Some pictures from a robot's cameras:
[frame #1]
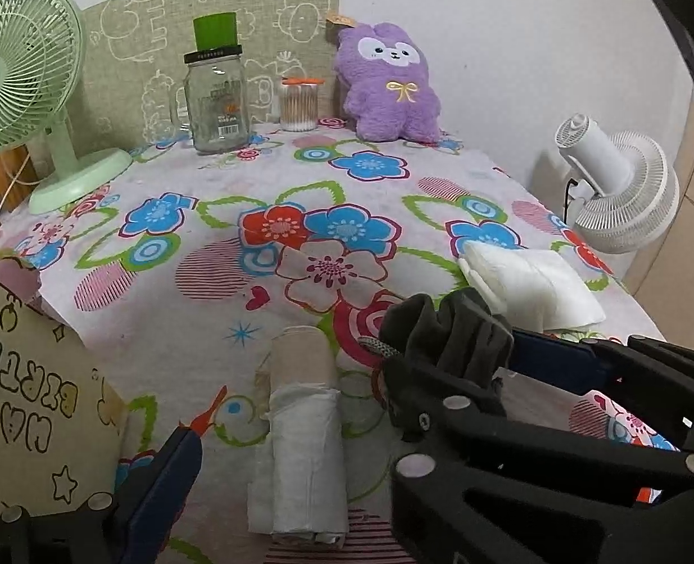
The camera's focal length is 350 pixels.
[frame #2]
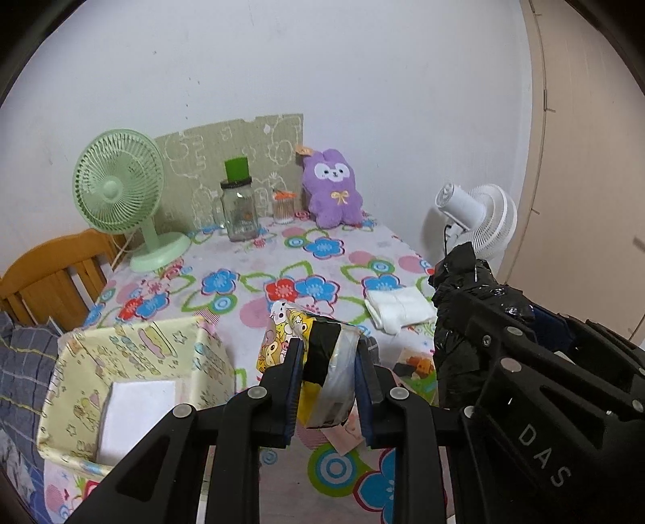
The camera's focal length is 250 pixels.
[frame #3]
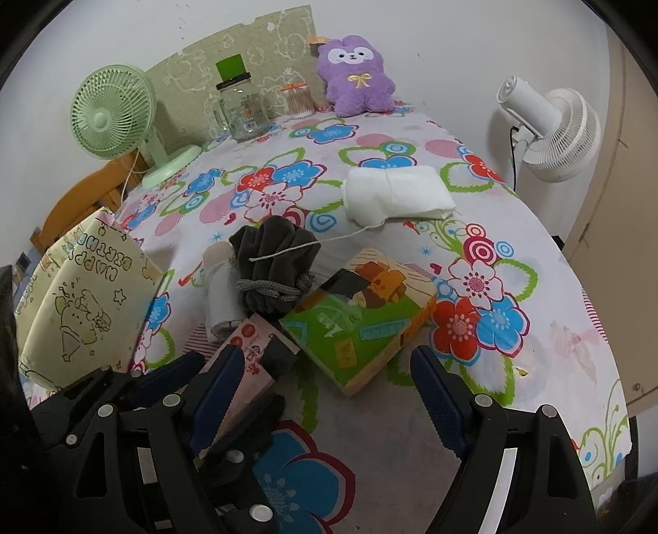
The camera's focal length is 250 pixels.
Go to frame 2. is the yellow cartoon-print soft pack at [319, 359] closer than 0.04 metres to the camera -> nope
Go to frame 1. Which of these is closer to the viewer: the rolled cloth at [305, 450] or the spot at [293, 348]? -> the rolled cloth at [305, 450]
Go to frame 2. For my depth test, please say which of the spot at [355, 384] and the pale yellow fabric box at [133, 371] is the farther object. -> the pale yellow fabric box at [133, 371]
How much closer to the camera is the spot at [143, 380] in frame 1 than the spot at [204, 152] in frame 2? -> 0.374 metres
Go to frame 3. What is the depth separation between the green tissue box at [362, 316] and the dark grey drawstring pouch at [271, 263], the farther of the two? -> 0.022 metres
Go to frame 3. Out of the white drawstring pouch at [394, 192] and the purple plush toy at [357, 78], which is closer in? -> the white drawstring pouch
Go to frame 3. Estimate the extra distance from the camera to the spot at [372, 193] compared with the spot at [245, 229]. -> 0.031 metres
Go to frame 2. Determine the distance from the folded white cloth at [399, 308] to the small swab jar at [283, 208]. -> 0.411 metres
